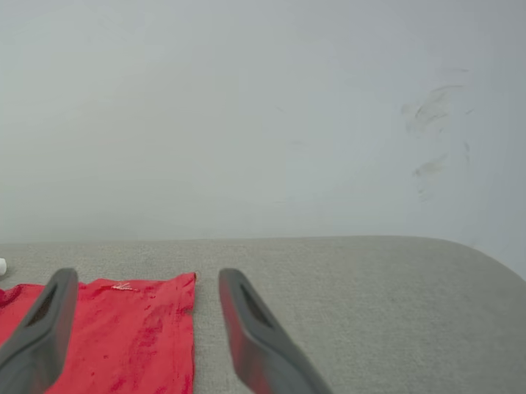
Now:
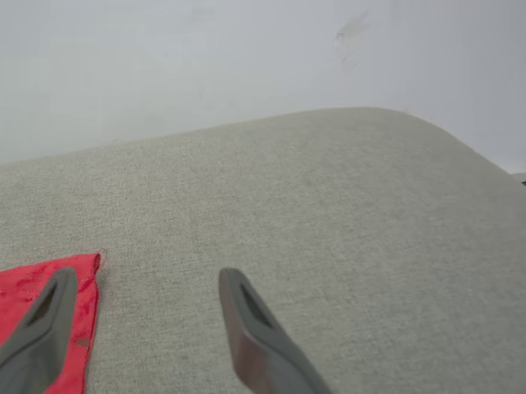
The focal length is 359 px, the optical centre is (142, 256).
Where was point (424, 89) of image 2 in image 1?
[493, 225]
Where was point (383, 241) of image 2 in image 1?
[456, 356]
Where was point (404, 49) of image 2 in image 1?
[474, 191]
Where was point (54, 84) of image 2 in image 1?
[168, 182]
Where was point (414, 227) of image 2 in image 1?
[482, 349]
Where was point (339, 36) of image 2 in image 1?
[415, 174]
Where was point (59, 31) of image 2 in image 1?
[182, 145]
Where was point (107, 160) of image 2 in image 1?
[218, 253]
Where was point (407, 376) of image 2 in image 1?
out of view
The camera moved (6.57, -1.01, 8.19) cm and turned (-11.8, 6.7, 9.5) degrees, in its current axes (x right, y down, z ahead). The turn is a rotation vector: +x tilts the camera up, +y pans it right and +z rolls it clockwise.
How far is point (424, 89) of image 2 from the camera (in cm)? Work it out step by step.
Same point in image 1: (493, 225)
Lens distortion: too large to triangulate
Estimated depth ≈ 52.9 cm
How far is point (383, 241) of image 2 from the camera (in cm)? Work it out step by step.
Same point in image 1: (456, 356)
Lens distortion: too large to triangulate
Estimated depth ≈ 21.8 cm
